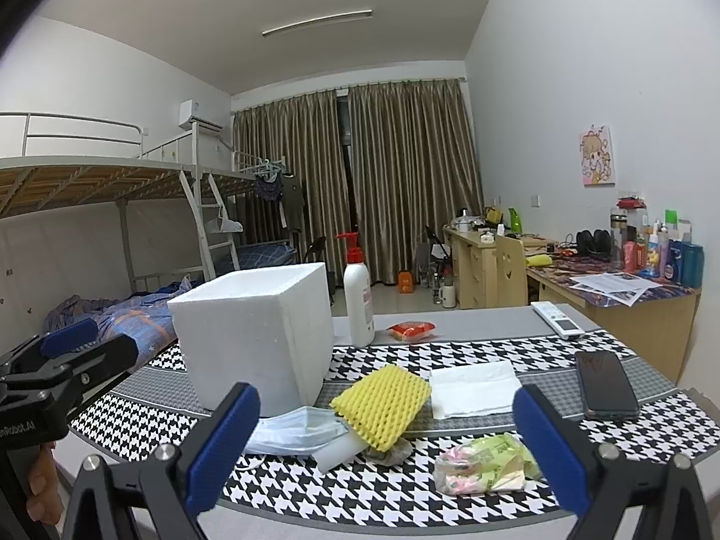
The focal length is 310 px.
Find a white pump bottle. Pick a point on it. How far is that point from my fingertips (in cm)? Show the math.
Where the fingertips would meet: at (389, 382), depth ≈ 12.9 cm
White pump bottle: at (359, 302), depth ≈ 51.8 cm
Ahead = object depth − fingertip depth = 51.8 − 12.9 = 38.9 cm
Right of the fingertips ≈ -4.7 cm
Down from the fingertips ≈ -2.9 cm
Distance = √(ahead² + right² + down²) = √(38.9² + (-4.7)² + (-2.9)²) = 39.3 cm
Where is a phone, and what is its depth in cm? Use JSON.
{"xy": [607, 382], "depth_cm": 31.6}
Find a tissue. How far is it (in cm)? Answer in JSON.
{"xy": [473, 387], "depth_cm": 37.6}
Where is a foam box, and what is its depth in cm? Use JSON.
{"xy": [257, 337], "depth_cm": 31.3}
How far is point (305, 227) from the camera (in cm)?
394.4
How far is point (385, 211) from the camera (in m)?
3.82
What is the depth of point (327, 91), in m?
3.41
